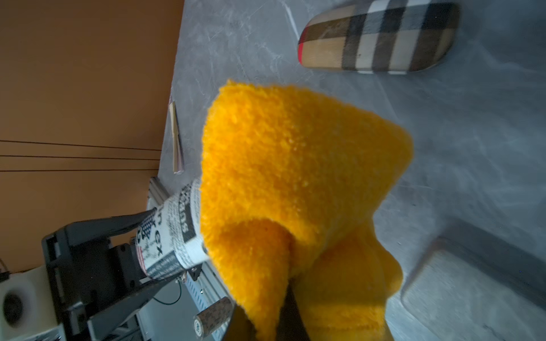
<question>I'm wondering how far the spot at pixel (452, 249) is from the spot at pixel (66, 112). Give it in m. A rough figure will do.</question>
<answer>0.80 m</answer>
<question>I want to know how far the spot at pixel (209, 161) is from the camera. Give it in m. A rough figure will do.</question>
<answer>0.07 m</answer>
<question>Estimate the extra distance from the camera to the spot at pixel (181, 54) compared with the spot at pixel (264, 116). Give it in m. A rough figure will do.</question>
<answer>0.51 m</answer>
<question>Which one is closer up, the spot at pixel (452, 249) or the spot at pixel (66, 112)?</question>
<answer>The spot at pixel (452, 249)</answer>
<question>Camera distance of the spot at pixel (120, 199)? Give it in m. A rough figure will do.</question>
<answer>0.68 m</answer>
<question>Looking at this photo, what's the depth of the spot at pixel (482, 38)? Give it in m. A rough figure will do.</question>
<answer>0.17 m</answer>
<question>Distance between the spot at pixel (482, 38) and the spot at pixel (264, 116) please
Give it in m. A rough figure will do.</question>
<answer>0.24 m</answer>
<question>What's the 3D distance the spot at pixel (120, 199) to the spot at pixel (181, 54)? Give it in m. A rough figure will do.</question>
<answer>0.51 m</answer>
